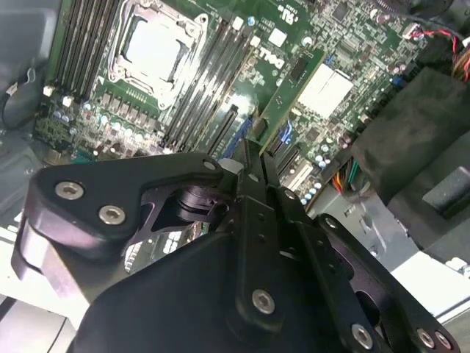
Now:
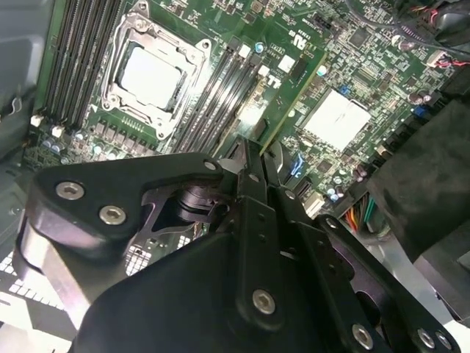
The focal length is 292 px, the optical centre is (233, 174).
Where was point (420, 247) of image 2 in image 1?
[391, 192]
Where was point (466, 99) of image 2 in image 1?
[438, 66]
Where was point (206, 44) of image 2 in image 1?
[204, 19]
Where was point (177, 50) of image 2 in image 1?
[177, 24]
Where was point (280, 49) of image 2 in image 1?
[270, 23]
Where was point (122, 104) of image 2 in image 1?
[127, 76]
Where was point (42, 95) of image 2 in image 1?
[53, 68]
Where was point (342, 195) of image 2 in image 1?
[329, 161]
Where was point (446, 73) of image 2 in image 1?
[420, 45]
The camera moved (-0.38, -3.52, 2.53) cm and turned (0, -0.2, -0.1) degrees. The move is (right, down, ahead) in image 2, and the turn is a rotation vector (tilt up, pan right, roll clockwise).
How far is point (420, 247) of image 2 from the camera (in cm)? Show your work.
Same point in image 1: (391, 192)
Lens distortion: small
Corrected for the turn = (391, 192) rotated by (0, 0.2, 0.1) degrees = (392, 192)
Disparity in y = 192 − 247 = -55 px
Pixels from centre = 192 − 174 = 18 px
Depth = (focal length × move down − pixels from centre × move ahead) ÷ disparity = (292 × (-3.52) − 18 × 2.53) ÷ (-55) = (-1027.84 − 45.54) ÷ (-55) = -1073.38 ÷ (-55) = 19.5 cm
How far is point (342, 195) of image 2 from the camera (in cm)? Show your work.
Same point in image 1: (329, 161)
Lens distortion: small
Corrected for the turn = (329, 161) rotated by (0, 0.2, 0.1) degrees = (330, 161)
Disparity in y = 161 − 195 = -34 px
Pixels from centre = 161 − 174 = -13 px
Depth = (focal length × move down − pixels from centre × move ahead) ÷ disparity = (292 × (-3.52) − (-13) × 2.53) ÷ (-34) = (-1027.84 − (-32.89)) ÷ (-34) = -994.95 ÷ (-34) = 29.3 cm
